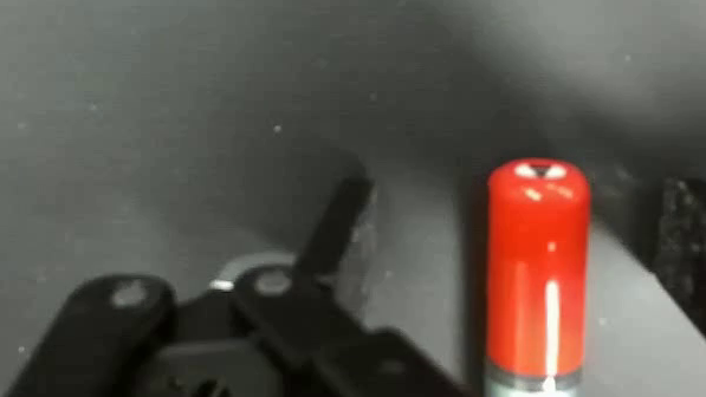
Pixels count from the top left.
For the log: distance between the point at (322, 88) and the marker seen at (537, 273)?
~5.2 cm
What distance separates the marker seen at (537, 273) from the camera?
~15.8 cm
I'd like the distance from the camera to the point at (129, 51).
~15.7 cm
